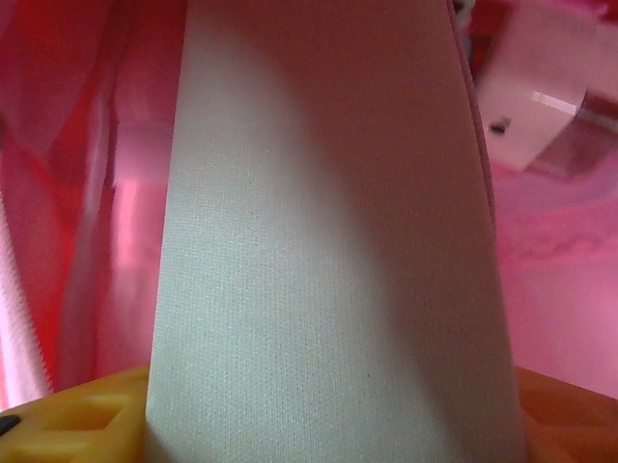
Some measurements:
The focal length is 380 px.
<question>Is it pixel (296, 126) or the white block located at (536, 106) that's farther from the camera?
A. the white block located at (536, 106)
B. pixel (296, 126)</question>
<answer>A</answer>
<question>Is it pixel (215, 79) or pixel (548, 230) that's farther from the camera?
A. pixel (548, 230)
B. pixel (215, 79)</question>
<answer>A</answer>
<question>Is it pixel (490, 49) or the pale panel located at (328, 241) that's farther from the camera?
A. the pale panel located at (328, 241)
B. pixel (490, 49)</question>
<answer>B</answer>
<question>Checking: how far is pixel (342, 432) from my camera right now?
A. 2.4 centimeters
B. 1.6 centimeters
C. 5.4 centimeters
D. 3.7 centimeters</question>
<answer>C</answer>
